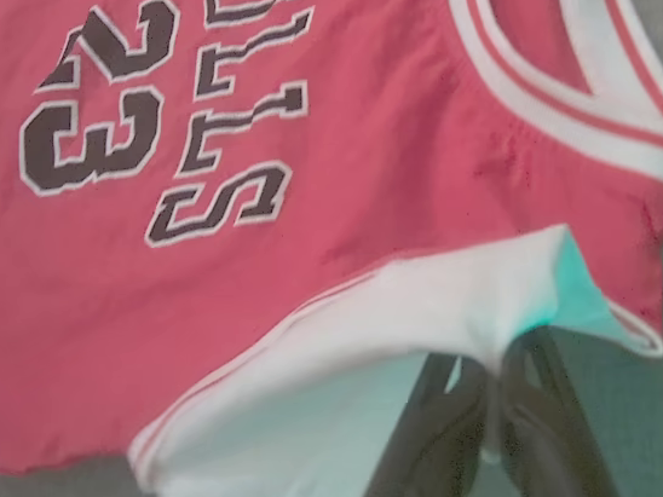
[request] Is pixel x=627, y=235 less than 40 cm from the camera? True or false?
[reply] true
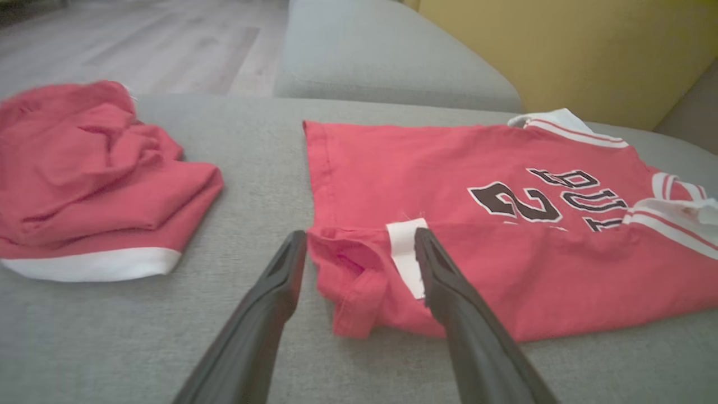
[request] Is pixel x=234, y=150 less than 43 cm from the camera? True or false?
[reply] true
